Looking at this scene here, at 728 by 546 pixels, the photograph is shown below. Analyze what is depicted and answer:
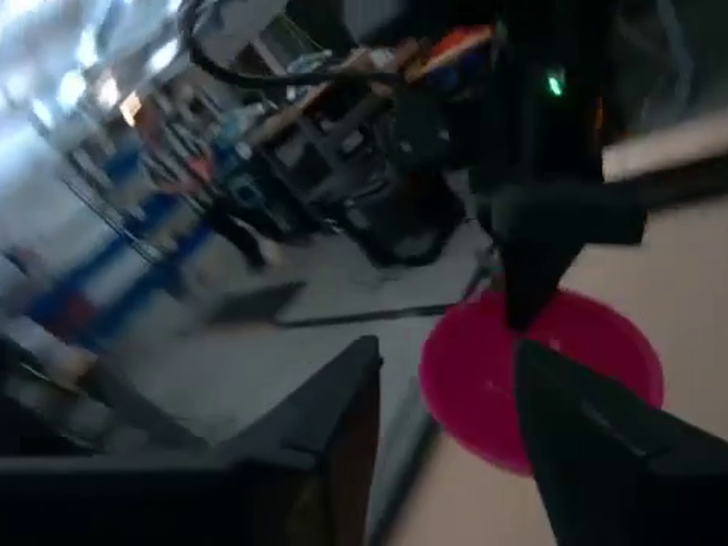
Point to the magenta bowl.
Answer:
(475, 376)

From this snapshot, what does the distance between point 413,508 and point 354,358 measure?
43.8 cm

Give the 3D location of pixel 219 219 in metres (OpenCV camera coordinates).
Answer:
(-1.221, -0.457, 4.316)

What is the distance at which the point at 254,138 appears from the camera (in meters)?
3.839

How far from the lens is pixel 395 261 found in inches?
121.10

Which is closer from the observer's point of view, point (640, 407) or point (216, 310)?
point (640, 407)

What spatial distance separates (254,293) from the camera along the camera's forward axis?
4.425 m

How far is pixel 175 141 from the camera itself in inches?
163.90

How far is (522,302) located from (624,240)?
0.044 metres

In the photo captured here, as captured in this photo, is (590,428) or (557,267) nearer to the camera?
(590,428)

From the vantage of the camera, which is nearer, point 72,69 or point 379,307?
point 379,307

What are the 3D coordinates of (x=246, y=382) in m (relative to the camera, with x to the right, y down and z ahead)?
(-0.726, 0.687, 3.139)

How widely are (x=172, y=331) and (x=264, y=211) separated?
1.314 metres

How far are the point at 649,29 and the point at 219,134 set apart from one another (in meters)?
3.079

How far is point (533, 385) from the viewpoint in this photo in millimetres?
90

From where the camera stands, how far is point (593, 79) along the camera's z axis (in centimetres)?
20.8

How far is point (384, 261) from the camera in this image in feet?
10.439

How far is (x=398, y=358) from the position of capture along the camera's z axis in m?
2.301
